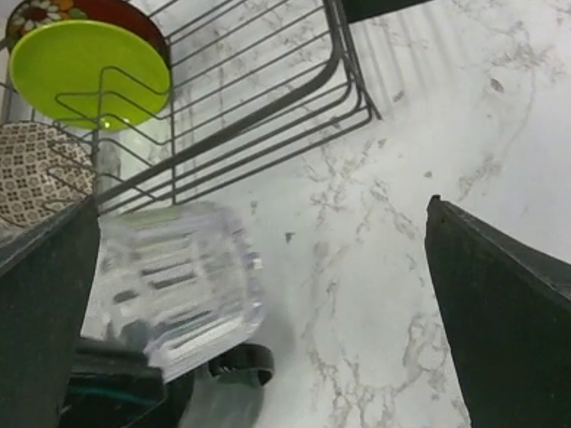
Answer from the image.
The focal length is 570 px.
Query: Along the gripper's pointing direction, would the dark red bowl at (81, 10) lie beyond a 6 inches advance? (yes/no)
Result: yes
Query: Left or right: where is the dark red bowl at (81, 10) relative to the jaws?
Result: left
